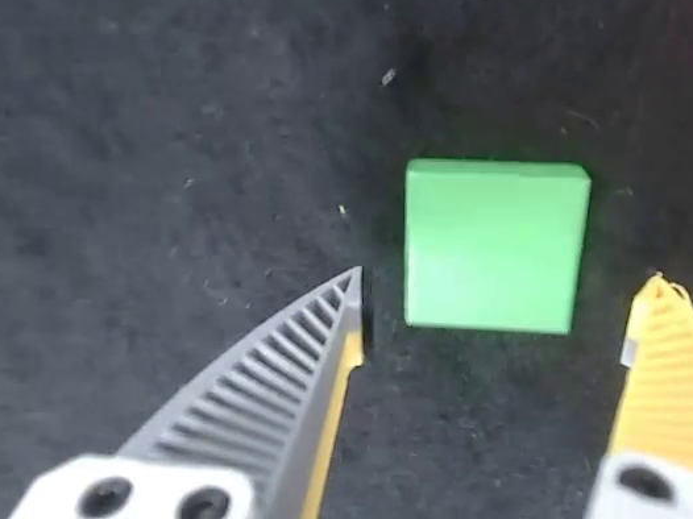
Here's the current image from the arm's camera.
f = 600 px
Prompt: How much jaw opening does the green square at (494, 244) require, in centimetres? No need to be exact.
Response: 4 centimetres

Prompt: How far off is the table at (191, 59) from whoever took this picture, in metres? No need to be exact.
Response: 0.12 metres

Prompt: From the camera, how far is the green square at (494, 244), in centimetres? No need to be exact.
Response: 12 centimetres

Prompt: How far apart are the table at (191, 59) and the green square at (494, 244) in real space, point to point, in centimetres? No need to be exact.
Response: 7 centimetres

